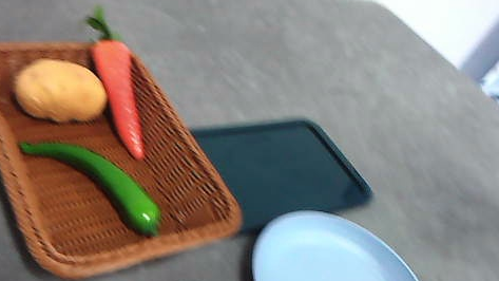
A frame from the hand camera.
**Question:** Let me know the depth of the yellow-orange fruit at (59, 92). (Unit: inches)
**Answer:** 18.9 in

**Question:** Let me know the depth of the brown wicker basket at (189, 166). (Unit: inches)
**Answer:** 18.9 in

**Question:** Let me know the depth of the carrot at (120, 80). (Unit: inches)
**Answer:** 20.4 in

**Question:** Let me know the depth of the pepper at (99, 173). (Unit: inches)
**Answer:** 18.1 in

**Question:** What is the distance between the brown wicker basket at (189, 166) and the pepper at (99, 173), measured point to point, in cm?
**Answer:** 8.9 cm

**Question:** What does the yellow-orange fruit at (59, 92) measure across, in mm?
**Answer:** 62 mm

